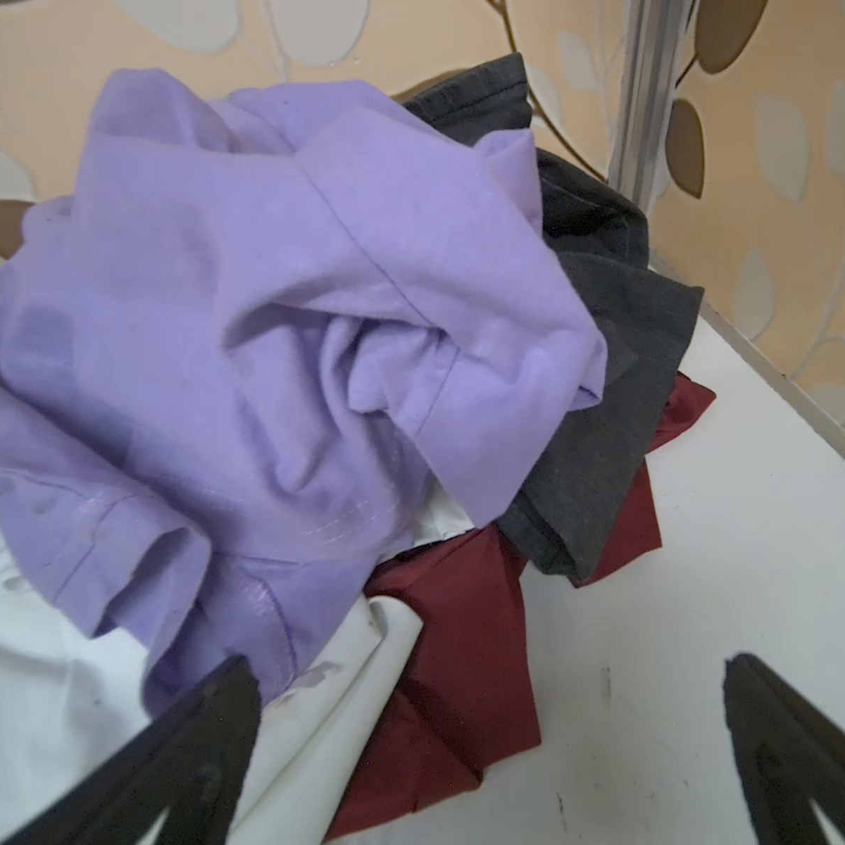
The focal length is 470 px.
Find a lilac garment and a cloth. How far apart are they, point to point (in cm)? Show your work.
Lilac garment: pixel (286, 321), depth ≈ 13.6 cm
Cloth: pixel (567, 503), depth ≈ 18.7 cm
Gap across the image ≈ 10.7 cm
Depth gap = 18.7 - 13.6 = 5.1 cm
Distance = √(gap across the image² + depth gap²) = √(10.7² + 5.1²) = 11.9 cm
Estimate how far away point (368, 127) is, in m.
0.109
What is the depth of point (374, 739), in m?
0.168
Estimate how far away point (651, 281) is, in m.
0.267
